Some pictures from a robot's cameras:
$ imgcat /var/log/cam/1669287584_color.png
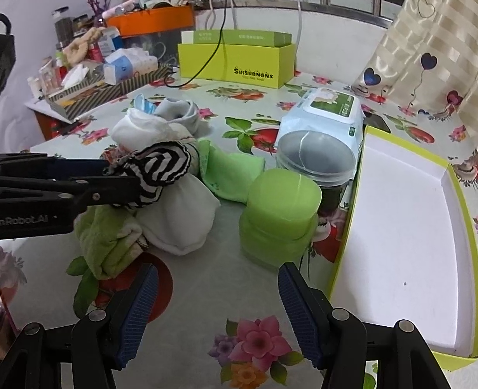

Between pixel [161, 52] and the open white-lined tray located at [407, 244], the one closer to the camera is the open white-lined tray located at [407, 244].
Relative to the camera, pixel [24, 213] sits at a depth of 3.0in.
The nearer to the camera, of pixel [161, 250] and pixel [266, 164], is pixel [161, 250].
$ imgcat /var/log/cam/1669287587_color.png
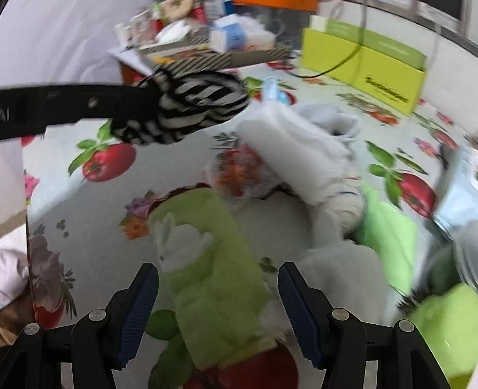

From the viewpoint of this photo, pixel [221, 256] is 5.0in away.
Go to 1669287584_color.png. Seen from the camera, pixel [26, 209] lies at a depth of 3.0in.
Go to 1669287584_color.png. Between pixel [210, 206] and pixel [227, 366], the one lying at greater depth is pixel [210, 206].
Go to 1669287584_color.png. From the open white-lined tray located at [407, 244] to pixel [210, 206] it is 7.7in.
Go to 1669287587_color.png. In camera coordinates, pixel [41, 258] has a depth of 5.9in.
